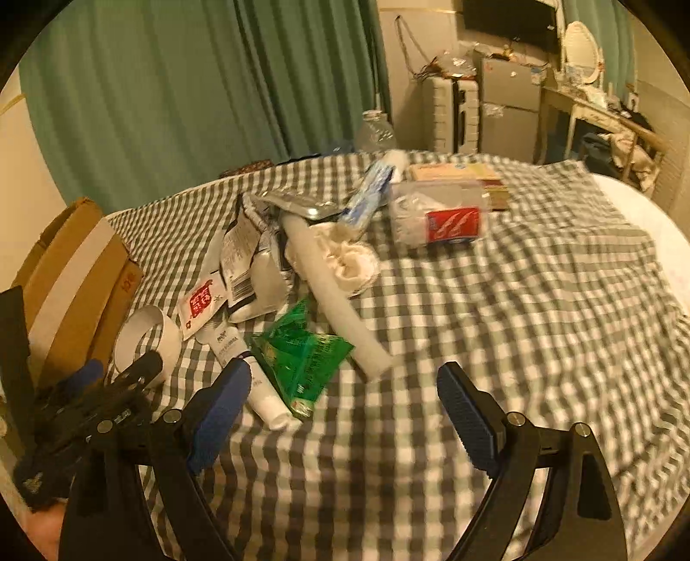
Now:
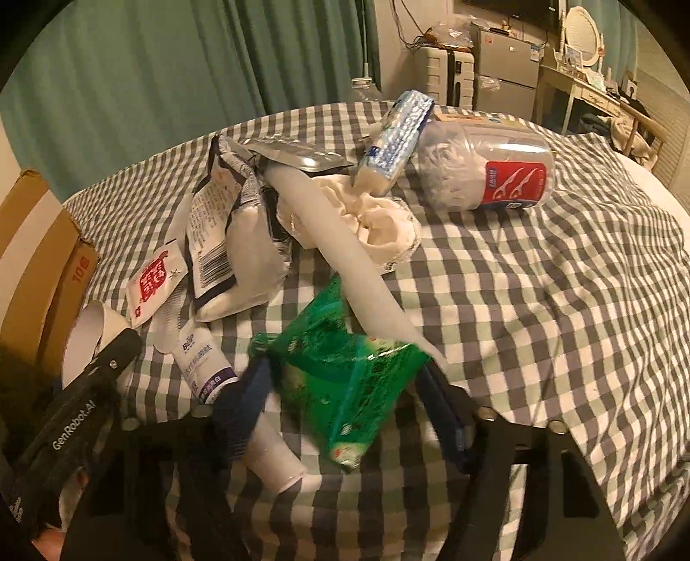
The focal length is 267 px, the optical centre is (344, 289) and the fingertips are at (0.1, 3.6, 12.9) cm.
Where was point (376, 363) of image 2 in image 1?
[318, 346]
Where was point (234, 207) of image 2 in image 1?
[255, 252]
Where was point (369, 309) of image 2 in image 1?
[336, 319]
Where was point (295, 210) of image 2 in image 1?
[296, 251]
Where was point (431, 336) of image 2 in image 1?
[380, 336]
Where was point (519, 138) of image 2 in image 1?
[461, 188]
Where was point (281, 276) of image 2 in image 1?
[286, 294]
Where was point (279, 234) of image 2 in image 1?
[286, 265]
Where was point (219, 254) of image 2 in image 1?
[245, 279]
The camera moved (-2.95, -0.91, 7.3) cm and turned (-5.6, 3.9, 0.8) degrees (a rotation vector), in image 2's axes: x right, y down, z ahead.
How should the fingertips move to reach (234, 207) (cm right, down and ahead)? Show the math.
Same point in image 1: (255, 252)
Lens distortion: too large to triangulate
Depth by eye ≈ 11.1 cm
Right of the camera ≈ -5.0 cm
Down from the camera ≈ -3.7 cm
Offset = (right, down, depth) - fingertips = (-5.0, -3.7, 11.1) - (0.1, 3.6, 12.9) = (-5.1, -7.3, -1.8) cm
Would closing now pinch that exact spot? no
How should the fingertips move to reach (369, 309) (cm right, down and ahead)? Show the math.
Same point in image 1: (336, 319)
Lens distortion: small
With the camera's turn undone = (336, 319) rotated by (5.6, -3.9, -0.8) degrees = (318, 293)
Parallax in x = 318 - 369 = -51 px
Pixels from centre = 318 - 344 = -26 px
Depth = (focal length × move right - pixels from centre × move ahead) / parallax = (267 × (-2.95) - (-26) × 7.3) / (-51) = (-787.65 - (-189.8)) / (-51) = -597.85 / (-51) = 11.7 cm
Right of the camera = (x - centre x) × depth / focal length = (369 - 344) × 11.7 / 267 = 1.1 cm
Down from the camera = (y - centre y) × depth / focal length = (309 - 289) × 11.7 / 267 = 0.9 cm
Offset = (right, down, depth) - fingertips = (1.1, 0.9, 11.7) - (0.1, 3.6, 12.9) = (1.0, -2.7, -1.2) cm
Would closing now pinch that exact spot? no
